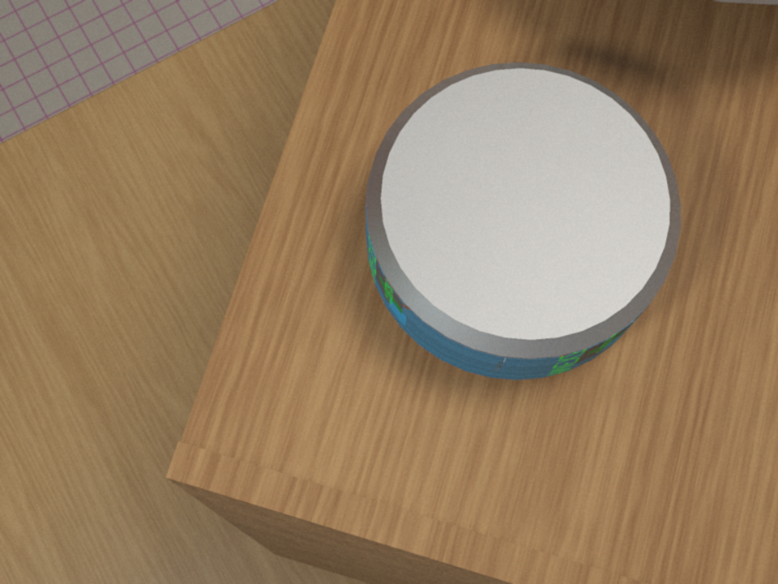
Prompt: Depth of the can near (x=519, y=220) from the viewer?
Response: 29.6 cm

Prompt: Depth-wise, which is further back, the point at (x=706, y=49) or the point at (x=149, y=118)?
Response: The point at (x=149, y=118)

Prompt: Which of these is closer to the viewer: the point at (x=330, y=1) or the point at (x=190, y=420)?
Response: The point at (x=190, y=420)

